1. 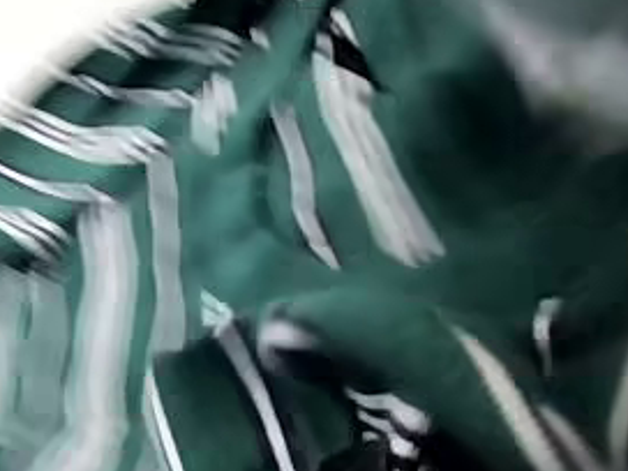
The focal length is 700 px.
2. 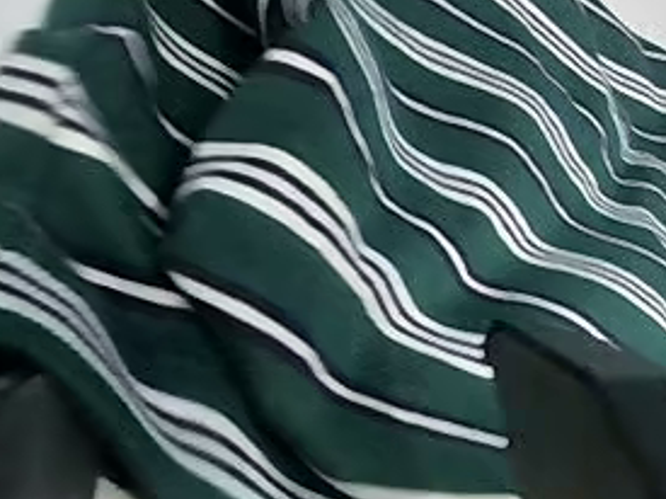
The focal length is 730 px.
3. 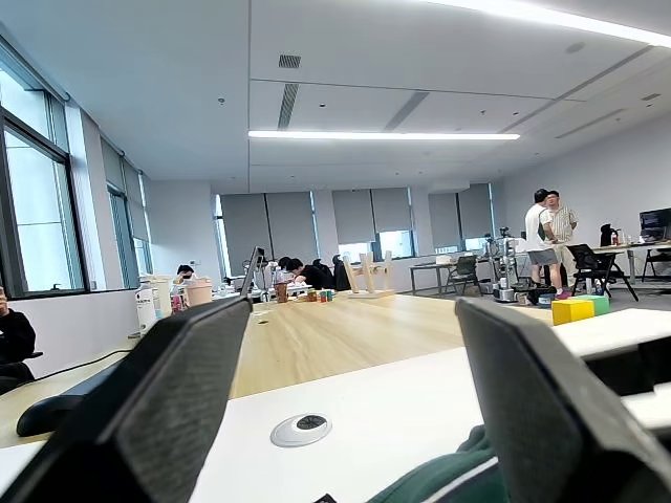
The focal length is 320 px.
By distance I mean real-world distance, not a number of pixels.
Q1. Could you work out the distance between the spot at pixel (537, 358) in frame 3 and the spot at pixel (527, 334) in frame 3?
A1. About 0.7 cm.

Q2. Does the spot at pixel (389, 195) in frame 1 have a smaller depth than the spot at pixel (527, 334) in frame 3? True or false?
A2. False.

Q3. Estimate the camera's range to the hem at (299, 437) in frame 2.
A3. About 11.2 cm.

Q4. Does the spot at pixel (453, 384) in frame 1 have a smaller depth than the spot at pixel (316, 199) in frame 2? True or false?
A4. True.

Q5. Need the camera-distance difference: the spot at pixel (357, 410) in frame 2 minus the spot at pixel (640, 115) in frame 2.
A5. About -17.6 cm.

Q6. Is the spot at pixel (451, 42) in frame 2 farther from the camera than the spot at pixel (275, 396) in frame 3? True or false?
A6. False.

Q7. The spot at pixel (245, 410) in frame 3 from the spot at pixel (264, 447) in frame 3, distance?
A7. About 7.7 cm.

